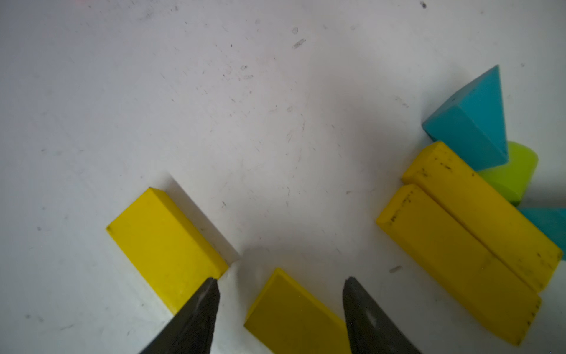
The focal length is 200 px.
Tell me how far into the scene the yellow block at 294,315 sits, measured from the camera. 10.3 cm
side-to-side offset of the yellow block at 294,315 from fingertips right by 0.6 cm
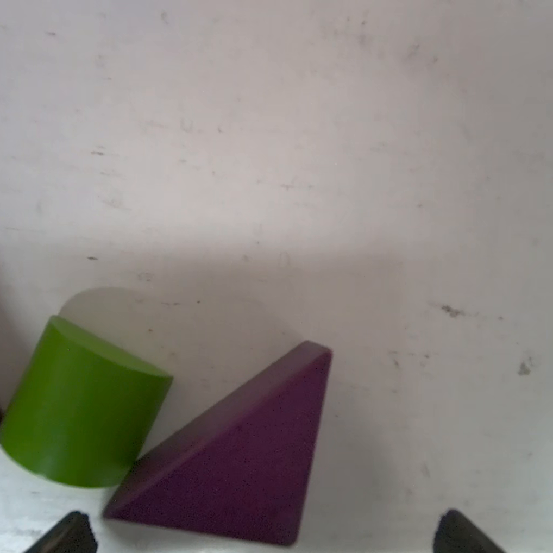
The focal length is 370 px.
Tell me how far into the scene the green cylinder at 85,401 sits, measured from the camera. 8.7 cm
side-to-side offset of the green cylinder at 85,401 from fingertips left by 4.3 cm
